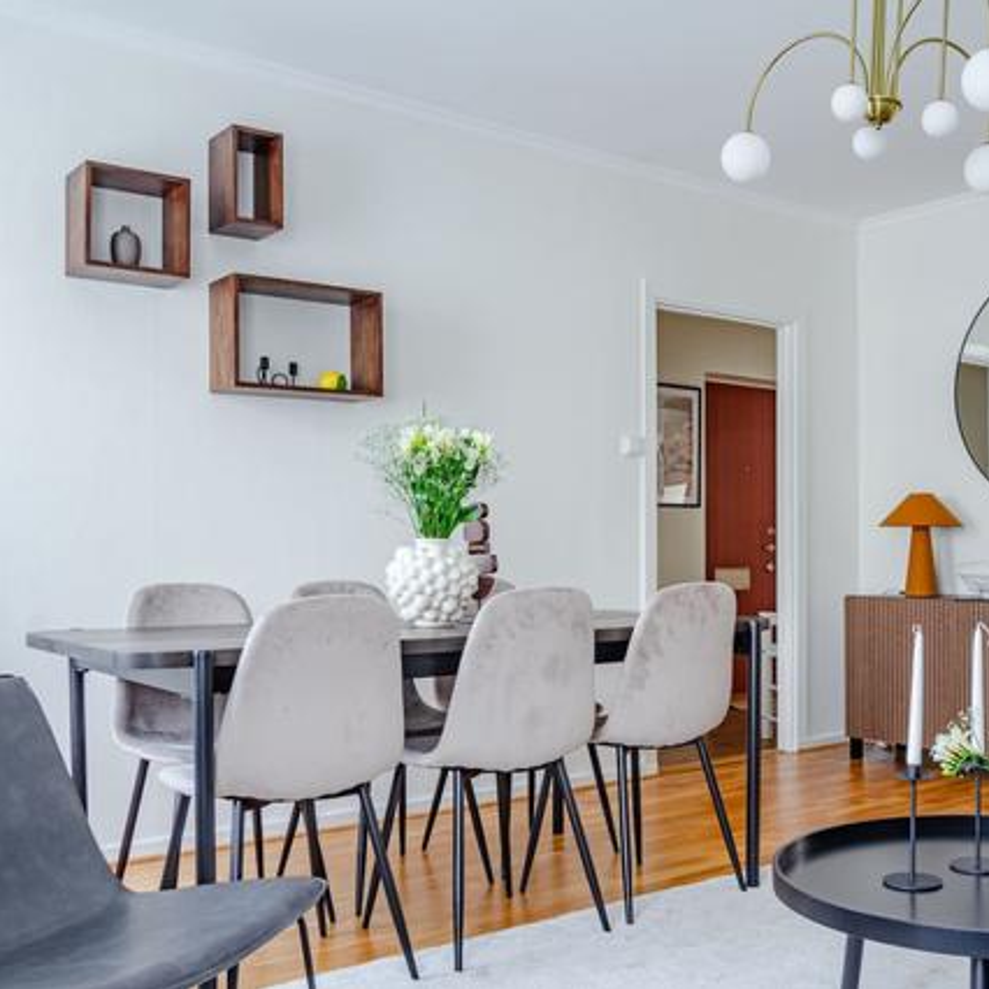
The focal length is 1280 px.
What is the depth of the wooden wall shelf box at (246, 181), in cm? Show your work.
Edges: (247, 125), (246, 239)
Real size ~ 36.2 cm
Apparent size = sqrt((247 - 246)**2 + (239 - 125)**2) = 114 px
Depth = focal length * real size / apparent size = 1280 * 36.2 / 114 = 406.5 cm
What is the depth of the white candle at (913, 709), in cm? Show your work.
Edges: (915, 624), (912, 775)
Real size ~ 25.2 cm
Apparent size = sqrt((915 - 912)**2 + (775 - 624)**2) = 151 px
Depth = focal length * real size / apparent size = 1280 * 25.2 / 151 = 213.6 cm
